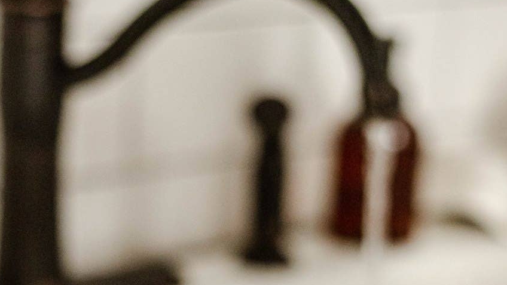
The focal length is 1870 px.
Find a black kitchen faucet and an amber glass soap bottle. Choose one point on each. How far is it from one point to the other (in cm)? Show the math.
Black kitchen faucet: at (41, 125), depth: about 127.6 cm
Amber glass soap bottle: at (357, 177), depth: about 147.4 cm
Difference across the image: about 23.2 cm
Depth difference = 147.4 - 127.6 = 19.8 cm
Straight-line distance = sqrt(difference across the image^2 + depth difference^2) = sqrt(23.2^2 + 19.8^2) = 30.5 cm
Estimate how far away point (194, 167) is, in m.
1.442
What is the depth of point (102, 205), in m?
1.402
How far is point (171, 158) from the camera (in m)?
1.426
